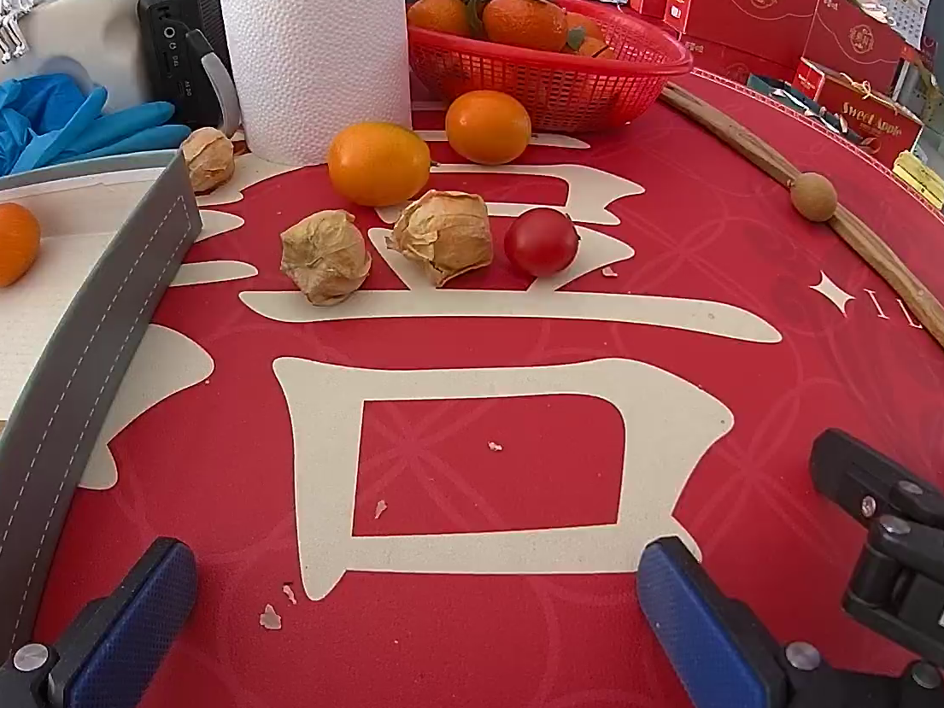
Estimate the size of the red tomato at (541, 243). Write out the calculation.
Actual span: about 2.2 cm
Opposite edges: (525, 212), (556, 273)
Span in pixels = sqrt((556 - 525)^2 + (273 - 212)^2) = 68 px
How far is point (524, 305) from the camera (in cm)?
15.9
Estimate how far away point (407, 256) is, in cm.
15.9
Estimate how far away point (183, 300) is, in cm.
16.2
